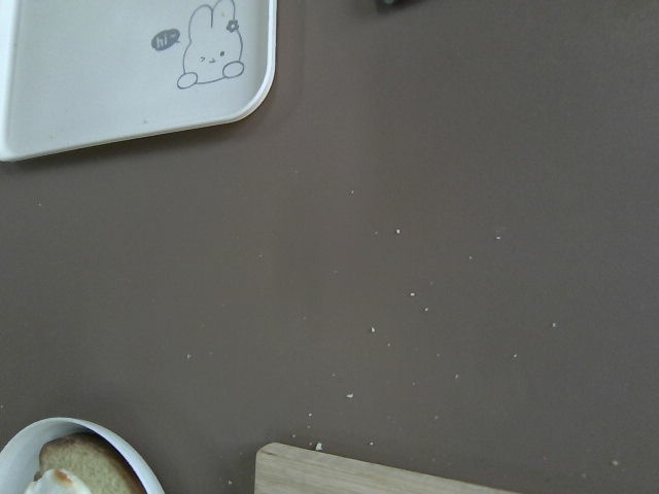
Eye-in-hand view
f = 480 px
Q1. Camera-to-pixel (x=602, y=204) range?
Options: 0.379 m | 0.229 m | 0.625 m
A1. 0.229 m

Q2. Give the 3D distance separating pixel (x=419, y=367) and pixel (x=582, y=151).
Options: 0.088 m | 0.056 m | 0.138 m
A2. 0.138 m

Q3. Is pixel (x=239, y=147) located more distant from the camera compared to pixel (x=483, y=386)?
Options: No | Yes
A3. Yes

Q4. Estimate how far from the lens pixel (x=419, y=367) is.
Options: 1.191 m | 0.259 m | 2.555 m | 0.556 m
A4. 0.259 m

